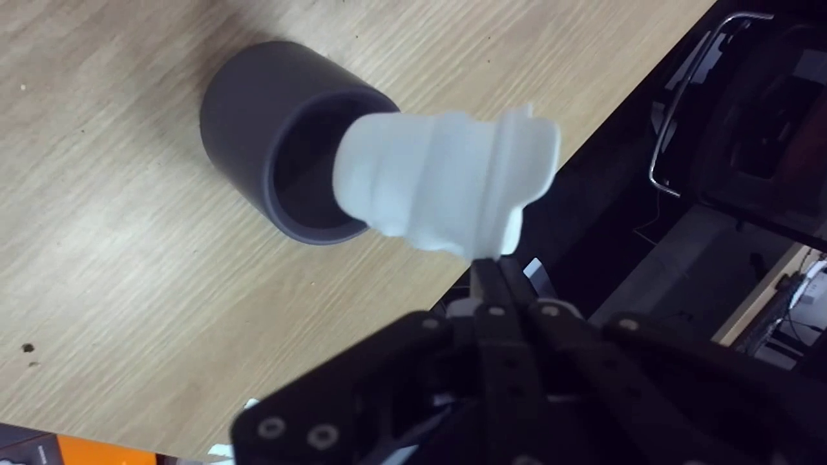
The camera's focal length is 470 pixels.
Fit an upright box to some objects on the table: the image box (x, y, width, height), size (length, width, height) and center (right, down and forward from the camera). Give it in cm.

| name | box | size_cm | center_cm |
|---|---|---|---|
| dark gray cup | [200, 41, 199, 204] | [9.0, 6.9, 8.3] | [-7.0, -5.2, 25.7] |

